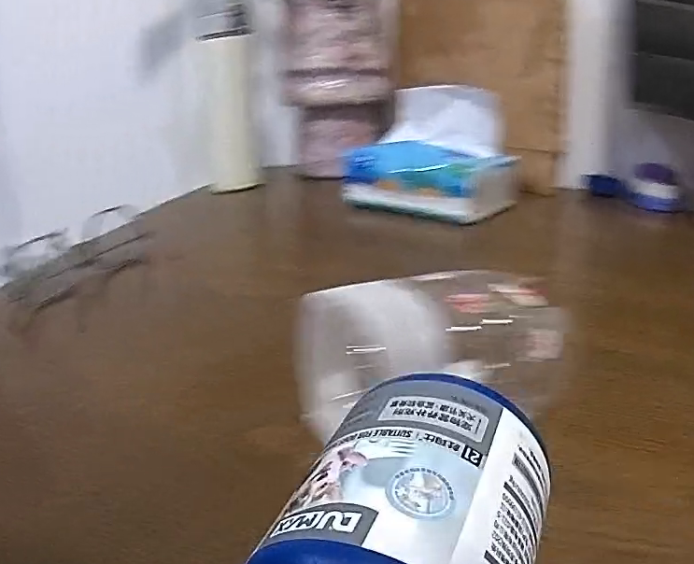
Input: how far is point (212, 355) from point (674, 64) in real life
No need to be exact.
Output: Estimated: 53 centimeters.
Input: When you look at this photo, can you tell me which of the two, point (105, 254) or point (519, 486), is positioned farther away from the camera that took it?
Output: Point (105, 254) is further.
Input: point (212, 355) further from lens than point (507, 137)
Return a boolean.
Output: false
